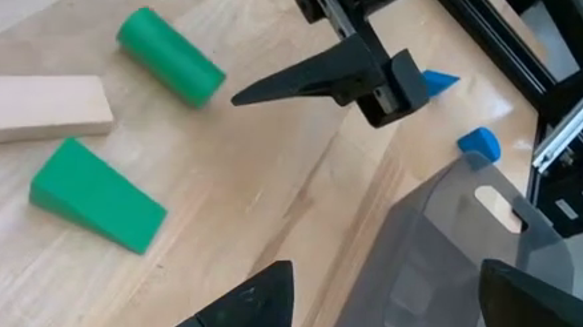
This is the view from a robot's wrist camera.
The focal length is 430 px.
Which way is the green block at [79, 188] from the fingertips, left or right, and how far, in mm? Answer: 140 millimeters to the left
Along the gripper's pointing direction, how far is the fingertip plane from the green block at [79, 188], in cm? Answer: 10 centimeters
